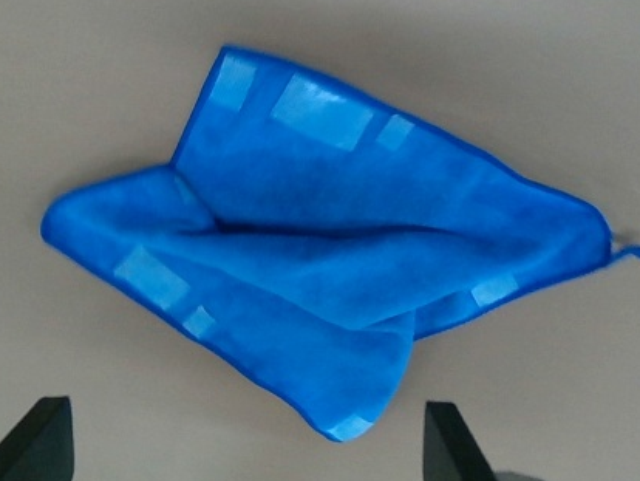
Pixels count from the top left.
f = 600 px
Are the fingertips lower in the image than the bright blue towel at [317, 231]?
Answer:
Yes.
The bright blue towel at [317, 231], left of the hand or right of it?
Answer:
right
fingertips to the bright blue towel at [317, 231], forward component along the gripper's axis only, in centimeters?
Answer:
Still 23.6 cm.
